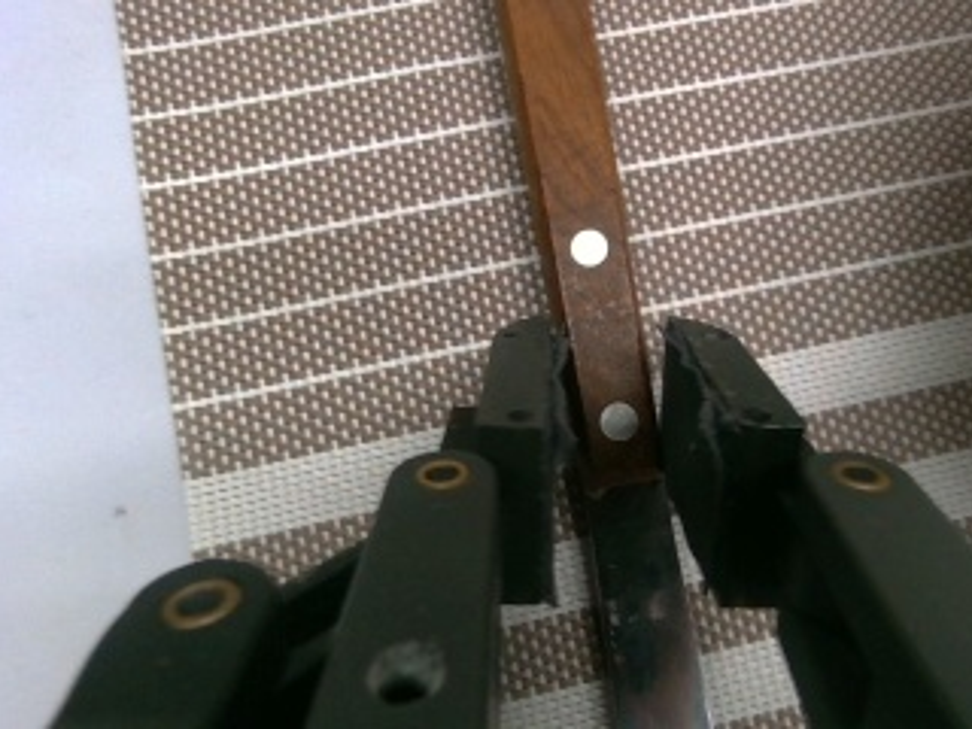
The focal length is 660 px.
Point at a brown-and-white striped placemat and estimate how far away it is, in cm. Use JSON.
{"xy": [806, 113], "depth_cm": 12.0}
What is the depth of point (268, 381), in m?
0.111
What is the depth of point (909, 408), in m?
0.114
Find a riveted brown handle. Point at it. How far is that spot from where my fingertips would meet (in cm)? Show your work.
Where the fingertips would meet: pixel (599, 376), depth ≈ 11.2 cm
Riveted brown handle: pixel (551, 53), depth ≈ 9.7 cm
Forward = object depth - fingertip depth = 9.7 - 11.2 = -1.5 cm
Right of the fingertips ≈ -0.8 cm
Down from the fingertips ≈ -4.8 cm
Straight-line distance = √(forward² + right² + down²) = √((-1.5)² + (-0.8)² + (-4.8)²) = 5.1 cm
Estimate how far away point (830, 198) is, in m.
0.118
